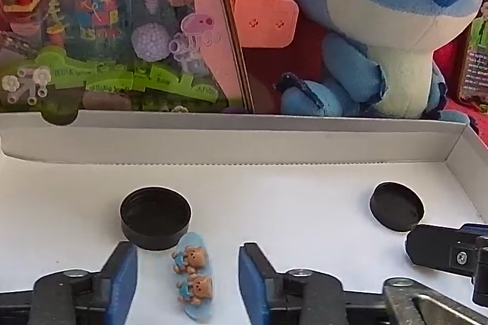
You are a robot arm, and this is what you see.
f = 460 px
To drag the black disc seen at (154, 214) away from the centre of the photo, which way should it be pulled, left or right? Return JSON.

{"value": "left"}

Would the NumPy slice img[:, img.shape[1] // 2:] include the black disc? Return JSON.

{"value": "no"}

